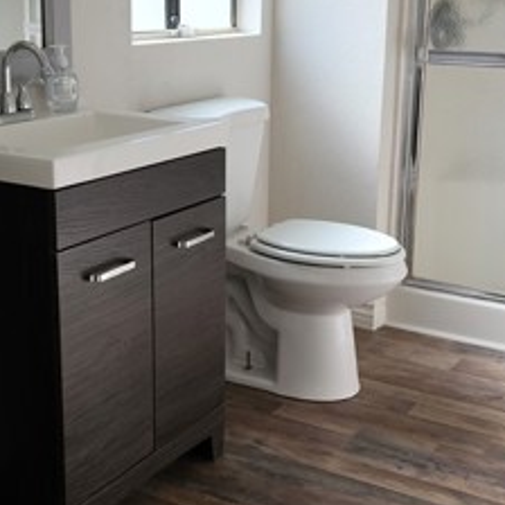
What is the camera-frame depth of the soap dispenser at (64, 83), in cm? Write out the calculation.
Edges: (61, 44), (61, 113)
Actual size across the view ≈ 16.8 cm
Size in pixels = 113 - 44 = 69 px
Focal length ≈ 960 px
Depth = focal length × actual size / size in pixels = 960 × 16.8 / 69 = 233.7 cm
